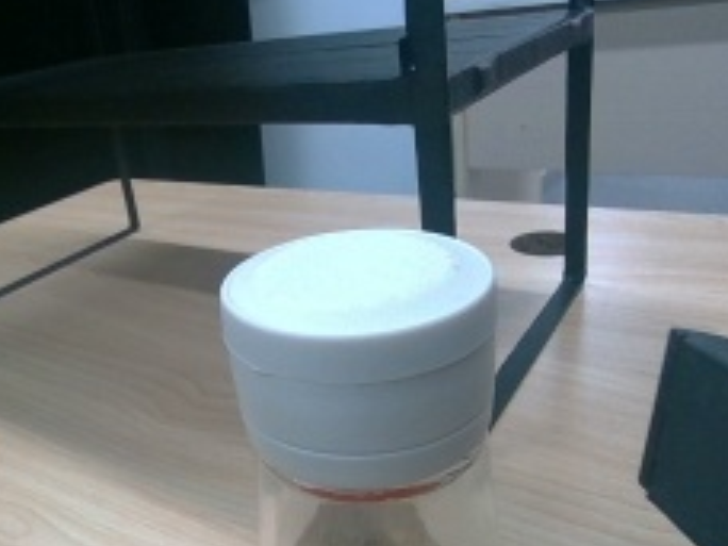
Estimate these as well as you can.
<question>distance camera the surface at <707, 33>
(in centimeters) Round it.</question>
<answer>137 centimeters</answer>
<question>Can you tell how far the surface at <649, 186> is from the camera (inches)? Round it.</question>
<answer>60 inches</answer>
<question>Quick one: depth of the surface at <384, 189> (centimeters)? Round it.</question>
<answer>190 centimeters</answer>
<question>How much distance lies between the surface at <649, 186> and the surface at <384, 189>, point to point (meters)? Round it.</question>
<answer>0.64 meters</answer>
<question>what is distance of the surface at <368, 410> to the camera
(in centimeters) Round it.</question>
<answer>13 centimeters</answer>
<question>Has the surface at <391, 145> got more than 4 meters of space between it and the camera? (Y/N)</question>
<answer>N</answer>
